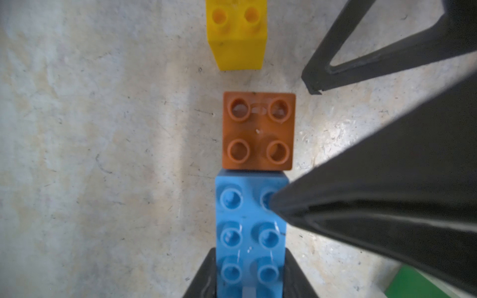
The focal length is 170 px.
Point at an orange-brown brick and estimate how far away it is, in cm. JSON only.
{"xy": [259, 115], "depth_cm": 6.4}
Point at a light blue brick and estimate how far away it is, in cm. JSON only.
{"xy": [250, 228], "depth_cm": 6.6}
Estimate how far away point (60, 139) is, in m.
0.123
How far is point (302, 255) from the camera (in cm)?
13.3
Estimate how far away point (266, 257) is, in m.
0.067
